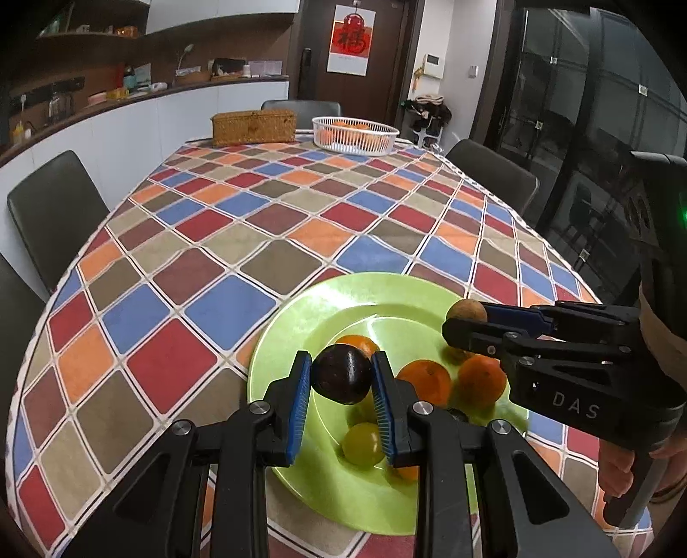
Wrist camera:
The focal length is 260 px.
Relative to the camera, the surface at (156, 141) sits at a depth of 46in.
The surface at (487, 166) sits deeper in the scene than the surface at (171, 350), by 17in.
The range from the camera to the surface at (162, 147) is 50in.
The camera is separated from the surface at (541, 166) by 42in.
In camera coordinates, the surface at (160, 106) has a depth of 42in.
